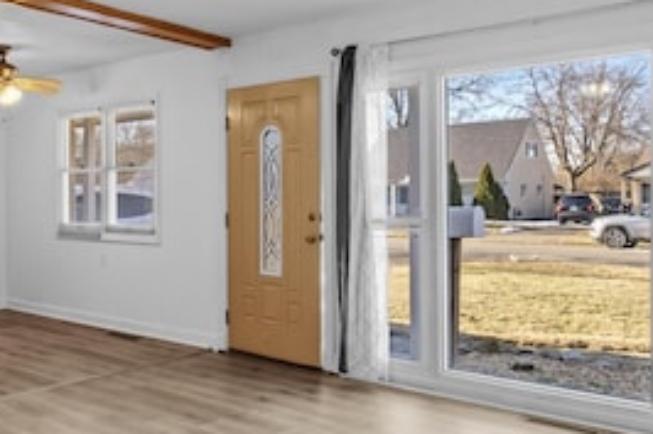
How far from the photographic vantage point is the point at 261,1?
465cm

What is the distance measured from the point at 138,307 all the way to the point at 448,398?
2.98m

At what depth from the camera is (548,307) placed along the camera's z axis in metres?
5.09

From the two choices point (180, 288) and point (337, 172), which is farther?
point (180, 288)

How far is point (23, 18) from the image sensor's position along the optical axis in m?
4.84

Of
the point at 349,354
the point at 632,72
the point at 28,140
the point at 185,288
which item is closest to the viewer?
the point at 632,72

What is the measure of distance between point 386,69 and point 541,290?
1760mm

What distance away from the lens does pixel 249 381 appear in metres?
4.95

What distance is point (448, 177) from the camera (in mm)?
4797

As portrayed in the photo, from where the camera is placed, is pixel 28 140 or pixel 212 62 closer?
pixel 212 62

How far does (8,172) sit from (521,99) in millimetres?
5528

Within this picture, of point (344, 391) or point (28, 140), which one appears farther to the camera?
point (28, 140)

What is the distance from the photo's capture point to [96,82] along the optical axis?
6746mm

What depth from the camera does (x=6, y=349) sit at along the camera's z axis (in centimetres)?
567

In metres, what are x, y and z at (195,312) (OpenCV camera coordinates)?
(-1.10, 0.78, 6.03)

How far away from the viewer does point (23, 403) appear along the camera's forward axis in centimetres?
425

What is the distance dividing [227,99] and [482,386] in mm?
2822

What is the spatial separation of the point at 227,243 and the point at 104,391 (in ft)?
5.26

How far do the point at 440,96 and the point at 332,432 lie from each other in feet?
7.10

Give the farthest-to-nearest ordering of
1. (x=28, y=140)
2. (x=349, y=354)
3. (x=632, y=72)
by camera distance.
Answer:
(x=28, y=140), (x=349, y=354), (x=632, y=72)

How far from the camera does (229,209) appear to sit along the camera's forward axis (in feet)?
18.8

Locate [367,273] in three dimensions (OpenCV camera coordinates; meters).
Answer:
(0.24, 0.36, 4.91)

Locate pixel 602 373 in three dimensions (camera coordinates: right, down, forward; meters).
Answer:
(1.63, 0.93, 4.75)
